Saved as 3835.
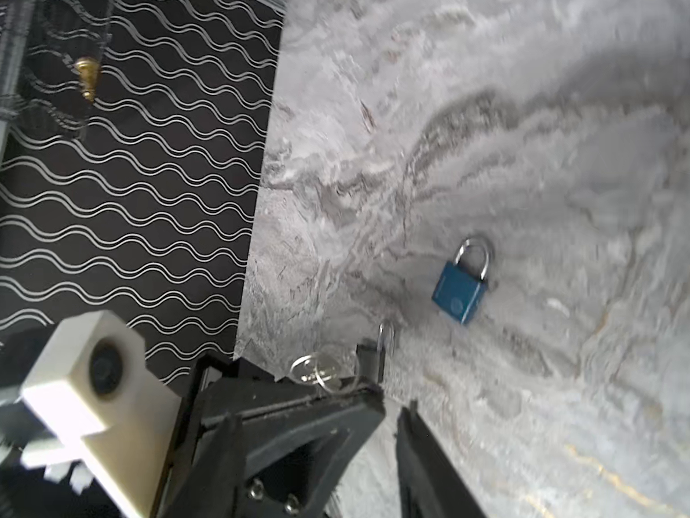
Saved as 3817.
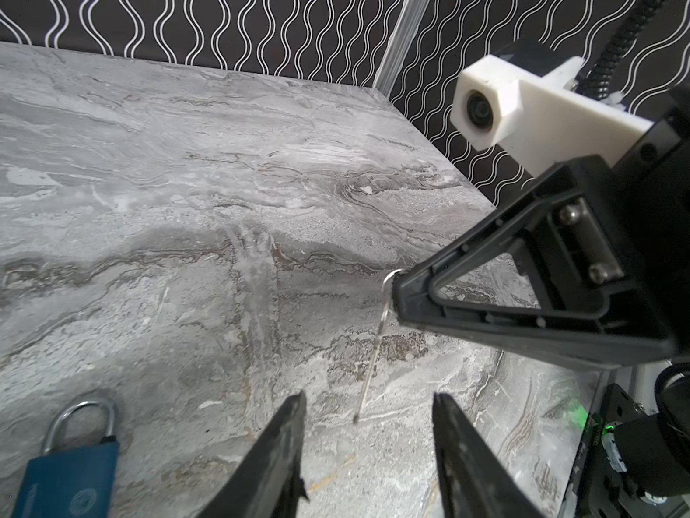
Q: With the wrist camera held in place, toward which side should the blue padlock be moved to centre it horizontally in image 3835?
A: left
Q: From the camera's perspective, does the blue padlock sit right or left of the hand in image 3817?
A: left
